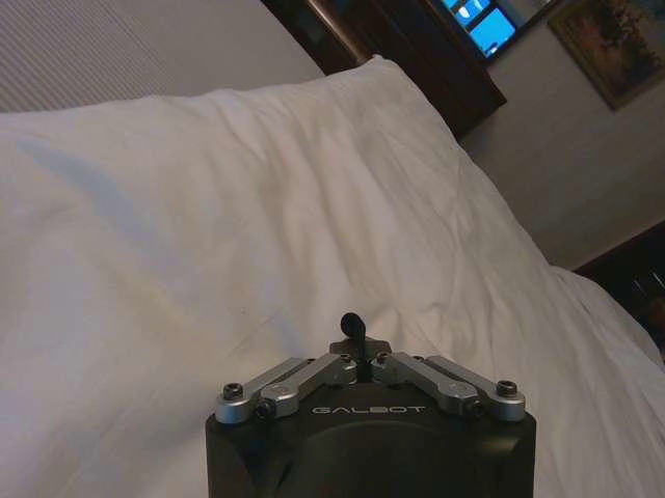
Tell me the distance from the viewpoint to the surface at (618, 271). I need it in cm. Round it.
About 320 cm from the camera.
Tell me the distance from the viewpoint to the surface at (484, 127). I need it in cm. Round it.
About 317 cm from the camera.
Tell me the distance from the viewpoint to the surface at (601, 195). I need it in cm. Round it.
About 319 cm from the camera.
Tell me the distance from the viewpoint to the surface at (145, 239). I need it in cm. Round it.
About 19 cm from the camera.
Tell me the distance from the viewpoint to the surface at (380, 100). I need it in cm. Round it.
About 86 cm from the camera.
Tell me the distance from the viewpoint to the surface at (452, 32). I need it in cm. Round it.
About 253 cm from the camera.
